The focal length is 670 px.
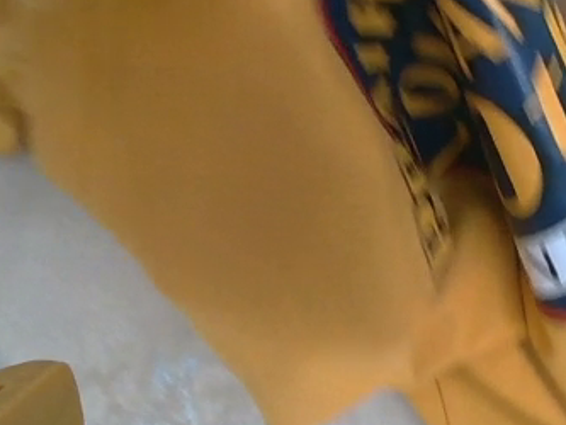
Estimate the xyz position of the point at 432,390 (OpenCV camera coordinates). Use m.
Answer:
(0.051, 0.059, 0.227)

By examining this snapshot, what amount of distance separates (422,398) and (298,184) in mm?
102

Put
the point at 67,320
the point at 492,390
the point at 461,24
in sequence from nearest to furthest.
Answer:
the point at 461,24 < the point at 67,320 < the point at 492,390

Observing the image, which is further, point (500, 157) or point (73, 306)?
point (73, 306)

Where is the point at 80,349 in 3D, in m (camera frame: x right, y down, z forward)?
(-0.061, 0.041, 0.212)

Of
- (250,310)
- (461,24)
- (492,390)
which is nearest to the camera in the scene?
(461,24)

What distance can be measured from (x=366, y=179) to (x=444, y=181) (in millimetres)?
74

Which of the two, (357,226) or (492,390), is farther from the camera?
(492,390)

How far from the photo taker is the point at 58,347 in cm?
21.1

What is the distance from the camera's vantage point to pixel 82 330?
0.212 metres

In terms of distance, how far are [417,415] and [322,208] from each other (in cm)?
10.0

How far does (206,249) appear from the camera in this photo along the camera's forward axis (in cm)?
18.4

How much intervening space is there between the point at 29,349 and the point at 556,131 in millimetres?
164

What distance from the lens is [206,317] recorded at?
19.0 centimetres

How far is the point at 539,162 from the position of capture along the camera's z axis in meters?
0.167

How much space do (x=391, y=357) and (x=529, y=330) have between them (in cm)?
6.8

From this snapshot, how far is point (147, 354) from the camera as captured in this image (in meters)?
0.215

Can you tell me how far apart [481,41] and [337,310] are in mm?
78

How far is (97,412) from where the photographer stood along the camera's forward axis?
21.1 centimetres

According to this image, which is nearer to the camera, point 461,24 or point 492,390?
point 461,24

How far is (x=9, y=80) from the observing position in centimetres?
20.3

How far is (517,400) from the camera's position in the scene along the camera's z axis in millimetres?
232

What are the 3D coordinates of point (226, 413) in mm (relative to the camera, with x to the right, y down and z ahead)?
(-17, 63, 217)
